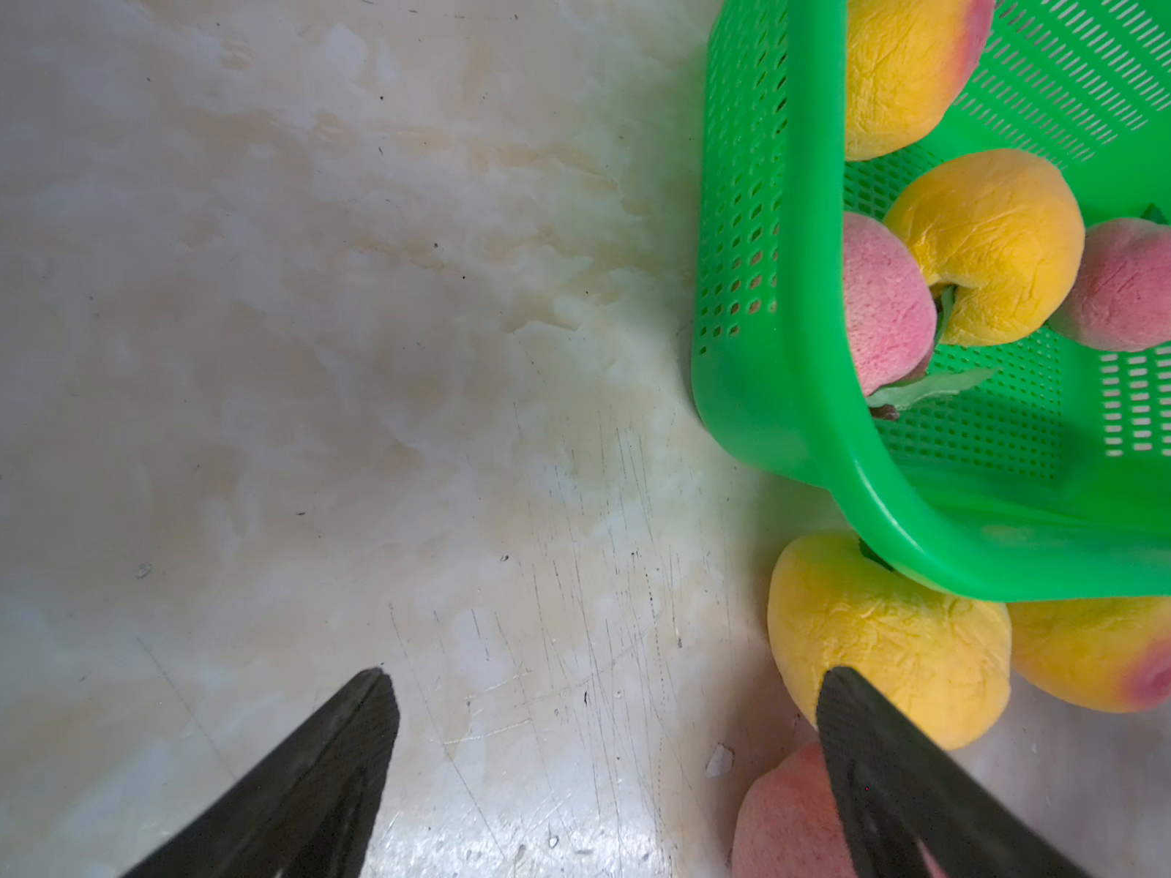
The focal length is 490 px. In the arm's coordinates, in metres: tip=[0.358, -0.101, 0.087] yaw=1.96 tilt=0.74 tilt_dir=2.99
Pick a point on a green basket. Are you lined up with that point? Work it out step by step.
Green basket: pixel (1104, 473)
Where the gripper would land if lowered vertically: (505, 620)
Error right in the picture: about 0.379 m
Error up in the picture: about 0.050 m
Picture right, in the arm's axes = (cos(yaw), sin(yaw)) = (cos(1.96), sin(1.96)) = (-0.379, 0.925)
Picture up, in the arm's axes = (-sin(yaw), cos(yaw)) = (-0.925, -0.379)
Move = error right * picture right + error up * picture up = 0.379 * (-0.379, 0.925) + 0.050 * (-0.925, -0.379) = (-0.190, 0.332) m
New position = tip + move = (0.358, -0.101) + (-0.190, 0.332) = (0.168, 0.231) m
Length of the move = sqrt((-0.190)^2 + 0.332^2) = 0.383 m
Lined up (within 0.02 m)? 0.383 >= 0.02, so no
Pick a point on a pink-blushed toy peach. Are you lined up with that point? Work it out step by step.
Pink-blushed toy peach: pixel (1148, 272)
Where the gripper would land if lowered vertically: (505, 620)
Error right in the picture: about 0.323 m
Error up in the picture: about 0.145 m
Picture right, in the arm's axes = (cos(yaw), sin(yaw)) = (cos(1.96), sin(1.96)) = (-0.379, 0.925)
Picture up, in the arm's axes = (-sin(yaw), cos(yaw)) = (-0.925, -0.379)
Move = error right * picture right + error up * picture up = 0.323 * (-0.379, 0.925) + 0.145 * (-0.925, -0.379) = (-0.257, 0.244) m
New position = tip + move = (0.358, -0.101) + (-0.257, 0.244) = (0.101, 0.143) m
Length of the move = sqrt((-0.257)^2 + 0.244^2) = 0.354 m
Lined up (within 0.02 m)? 0.354 >= 0.02, so no
